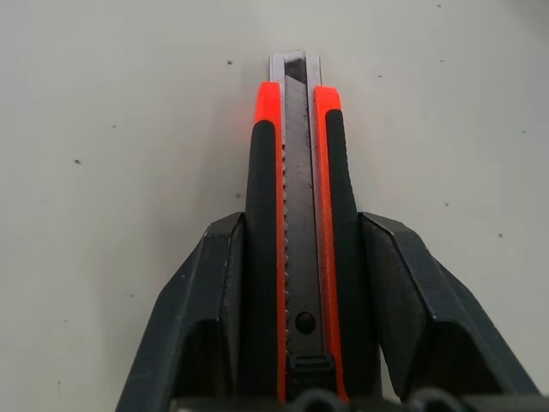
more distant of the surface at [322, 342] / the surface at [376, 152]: The surface at [376, 152]
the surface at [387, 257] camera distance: 7.4 cm
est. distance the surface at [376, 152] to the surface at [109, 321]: 8.9 cm
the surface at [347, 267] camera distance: 8.2 cm
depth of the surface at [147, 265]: 9.2 cm
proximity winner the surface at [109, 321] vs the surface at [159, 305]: The surface at [159, 305]
